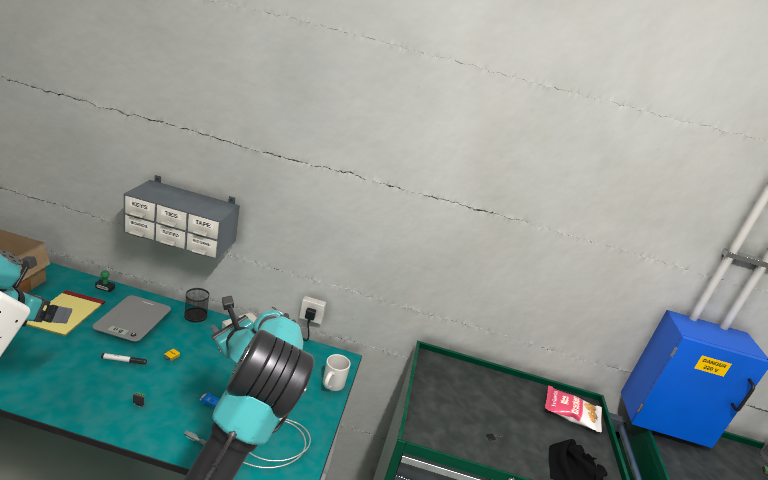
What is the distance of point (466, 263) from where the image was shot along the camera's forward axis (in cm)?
175.7

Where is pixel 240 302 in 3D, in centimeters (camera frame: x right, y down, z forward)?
(-54.4, 23.7, 198.3)

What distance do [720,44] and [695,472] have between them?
49.87 inches

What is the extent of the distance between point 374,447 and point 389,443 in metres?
0.420

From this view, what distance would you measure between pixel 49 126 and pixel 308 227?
3.173ft

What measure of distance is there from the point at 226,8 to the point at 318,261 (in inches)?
33.61

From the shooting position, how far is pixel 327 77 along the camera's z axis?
1.585m

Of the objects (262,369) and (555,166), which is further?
(555,166)

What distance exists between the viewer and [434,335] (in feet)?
6.218

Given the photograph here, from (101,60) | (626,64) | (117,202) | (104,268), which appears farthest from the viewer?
(104,268)

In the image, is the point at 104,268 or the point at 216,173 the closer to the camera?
the point at 216,173

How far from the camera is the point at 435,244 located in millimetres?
1748

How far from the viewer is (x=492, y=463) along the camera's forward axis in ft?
4.838

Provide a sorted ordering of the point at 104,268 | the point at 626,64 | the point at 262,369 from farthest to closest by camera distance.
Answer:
the point at 104,268
the point at 626,64
the point at 262,369

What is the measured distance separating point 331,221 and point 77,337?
90.7 centimetres

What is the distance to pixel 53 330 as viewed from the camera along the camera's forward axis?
1694 mm

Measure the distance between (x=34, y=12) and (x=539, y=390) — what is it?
2070 millimetres

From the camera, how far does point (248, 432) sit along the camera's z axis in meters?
0.786

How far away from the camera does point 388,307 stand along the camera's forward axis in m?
1.880

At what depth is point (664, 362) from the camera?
5.332ft

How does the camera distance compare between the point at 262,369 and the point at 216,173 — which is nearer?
the point at 262,369

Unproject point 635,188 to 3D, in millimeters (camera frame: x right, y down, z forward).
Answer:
(752, -154, 1563)

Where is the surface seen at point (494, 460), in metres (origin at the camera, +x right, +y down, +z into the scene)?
(0.314, 0.627, 1.486)
